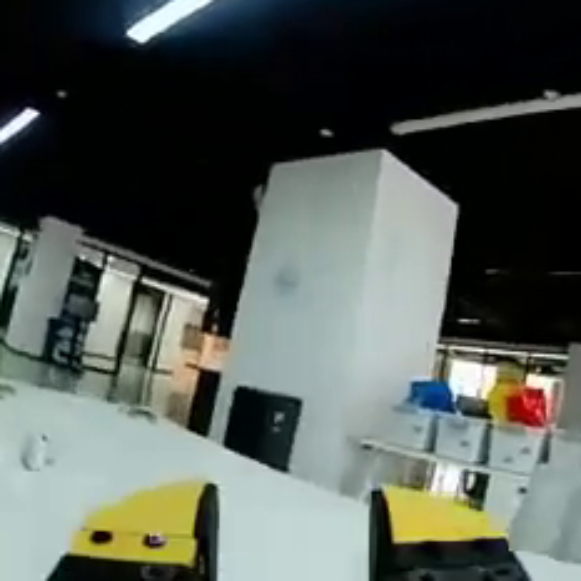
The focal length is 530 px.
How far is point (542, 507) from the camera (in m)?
1.125
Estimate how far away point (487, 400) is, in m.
2.397
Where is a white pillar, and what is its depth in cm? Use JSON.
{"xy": [345, 288], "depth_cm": 317.3}
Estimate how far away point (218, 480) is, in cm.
113.9
